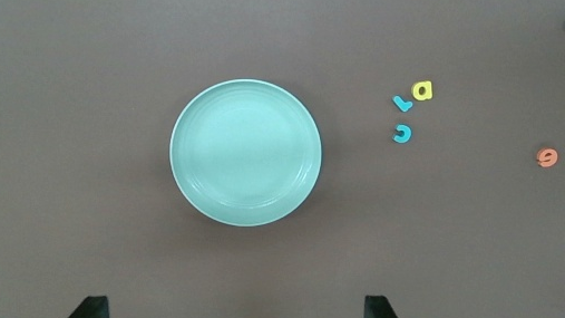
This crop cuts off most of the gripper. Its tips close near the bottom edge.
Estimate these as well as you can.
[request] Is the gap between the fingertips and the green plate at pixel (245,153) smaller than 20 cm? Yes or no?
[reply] no
